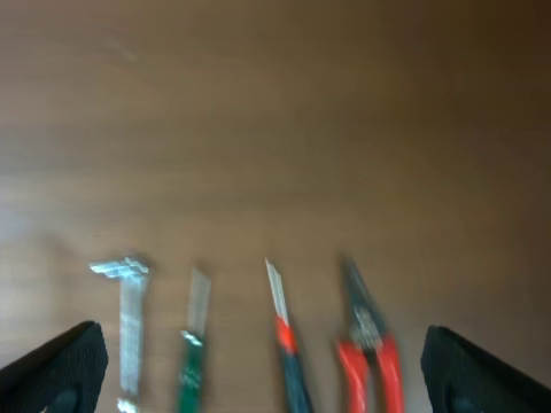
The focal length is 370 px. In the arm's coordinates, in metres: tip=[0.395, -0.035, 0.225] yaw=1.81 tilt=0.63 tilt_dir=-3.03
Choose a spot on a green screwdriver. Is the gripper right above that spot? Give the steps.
Green screwdriver: pixel (191, 373)
Spot straight below the gripper: (238, 296)
Gap right in the picture ≈ -0.039 m
Gap up in the picture ≈ -0.065 m
Picture right, in the arm's axes = (cos(yaw), sin(yaw)) = (cos(1.81), sin(1.81)) = (-0.237, 0.972)
Picture up, in the arm's axes = (-sin(yaw), cos(yaw)) = (-0.972, -0.237)
Move = gap right · picture right + gap up · picture up = -0.039 · (-0.237, 0.972) + (-0.065) · (-0.972, -0.237) = (0.072, -0.023) m
Target = tip + move = (0.395, -0.035) + (0.072, -0.023) = (0.467, -0.058) m
Length of the move = √(0.072² + (-0.023)²) = 0.076 m
Lined up (within 0.02 m)? 0.076 ≥ 0.02, so no
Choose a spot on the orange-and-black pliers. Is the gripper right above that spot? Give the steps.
Orange-and-black pliers: pixel (370, 353)
Spot straight below the gripper: (238, 296)
Gap right in the picture ≈ 0.114 m
Gap up in the picture ≈ -0.047 m
Picture right, in the arm's axes = (cos(yaw), sin(yaw)) = (cos(1.81), sin(1.81)) = (-0.237, 0.972)
Picture up, in the arm's axes = (-sin(yaw), cos(yaw)) = (-0.972, -0.237)
Move = gap right · picture right + gap up · picture up = 0.114 · (-0.237, 0.972) + (-0.047) · (-0.972, -0.237) = (0.019, 0.122) m
Target = tip + move = (0.395, -0.035) + (0.019, 0.122) = (0.414, 0.087) m
Length of the move = √(0.019² + 0.122²) = 0.123 m
Lined up (within 0.02 m)? 0.123 ≥ 0.02, so no
